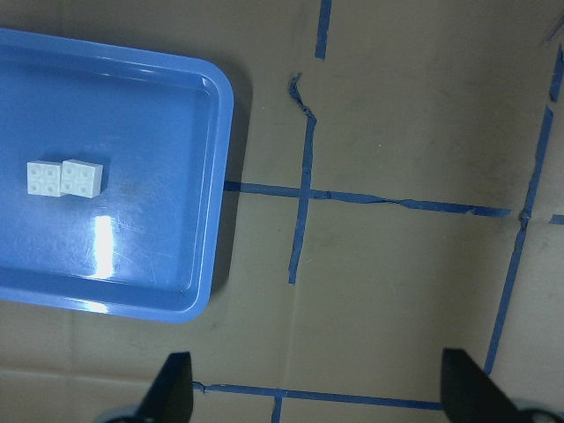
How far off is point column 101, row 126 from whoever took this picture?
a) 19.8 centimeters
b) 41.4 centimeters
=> b)
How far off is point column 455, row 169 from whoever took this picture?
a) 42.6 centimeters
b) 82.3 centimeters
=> a)
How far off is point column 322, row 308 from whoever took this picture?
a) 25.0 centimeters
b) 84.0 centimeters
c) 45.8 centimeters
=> c)
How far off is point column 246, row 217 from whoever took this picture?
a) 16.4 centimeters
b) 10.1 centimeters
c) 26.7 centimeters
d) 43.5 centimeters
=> d)
